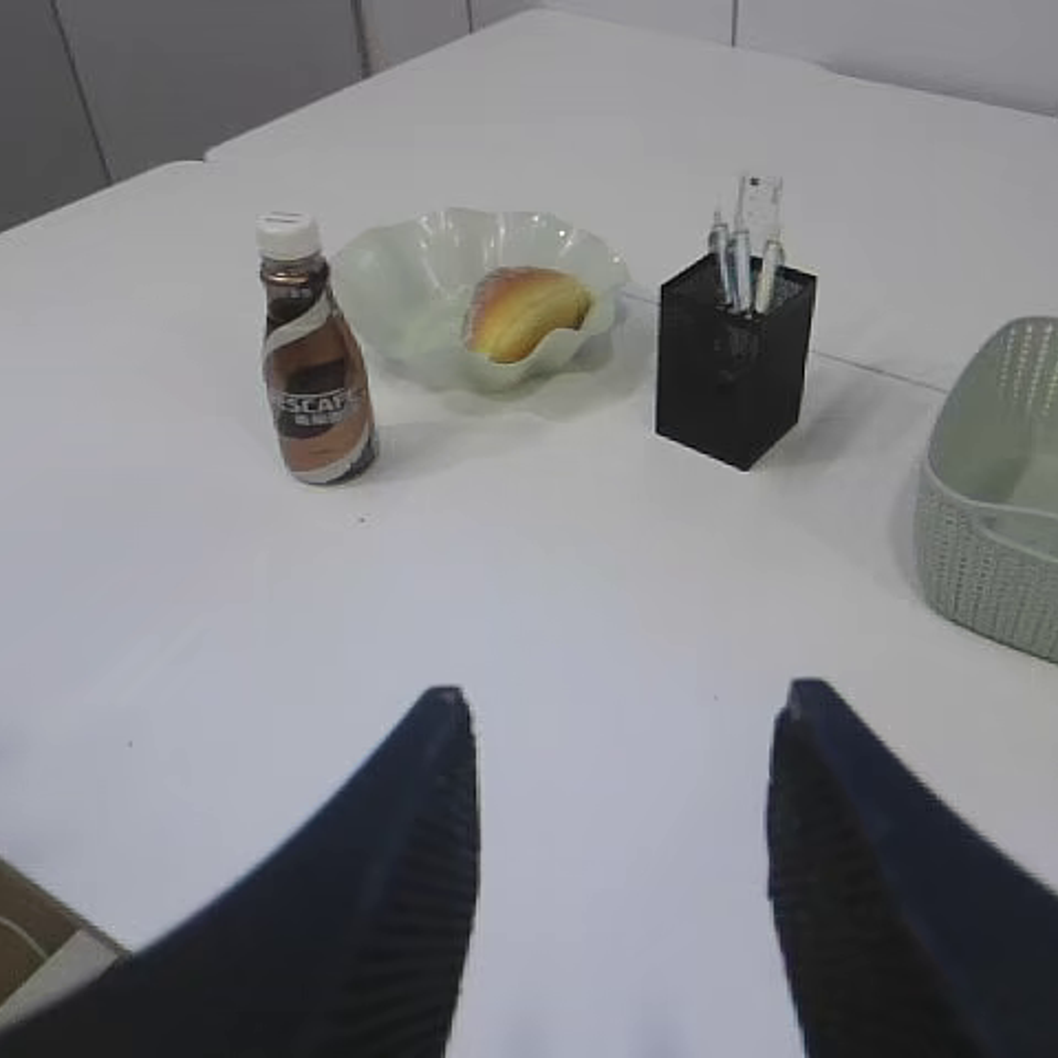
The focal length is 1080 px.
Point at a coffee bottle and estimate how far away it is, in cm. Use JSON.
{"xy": [314, 369], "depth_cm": 61.6}
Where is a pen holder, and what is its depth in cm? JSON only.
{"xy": [730, 369], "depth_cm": 65.2}
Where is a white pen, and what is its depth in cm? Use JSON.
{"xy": [774, 236], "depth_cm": 67.2}
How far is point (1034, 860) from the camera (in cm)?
47.3
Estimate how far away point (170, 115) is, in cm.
155.1
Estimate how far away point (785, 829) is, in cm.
11.1
